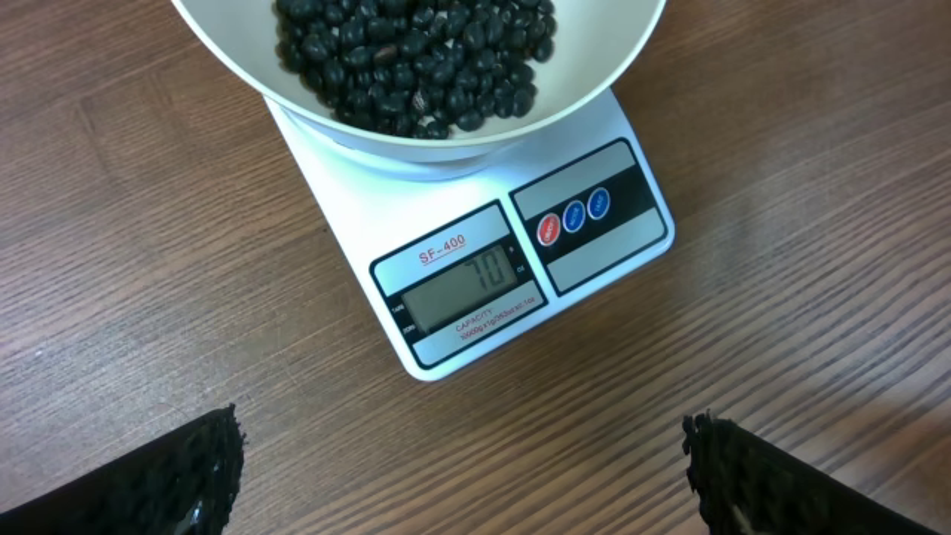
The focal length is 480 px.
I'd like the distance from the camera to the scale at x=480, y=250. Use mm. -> Around 225 millimetres
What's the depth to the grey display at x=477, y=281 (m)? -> Around 0.225 metres
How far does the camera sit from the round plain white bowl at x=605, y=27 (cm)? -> Around 18.2 centimetres
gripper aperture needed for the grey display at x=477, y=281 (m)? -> Around 0.019 metres
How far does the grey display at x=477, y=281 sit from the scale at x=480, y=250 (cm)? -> Around 1.5 centimetres
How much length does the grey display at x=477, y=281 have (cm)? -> Around 5.1 centimetres
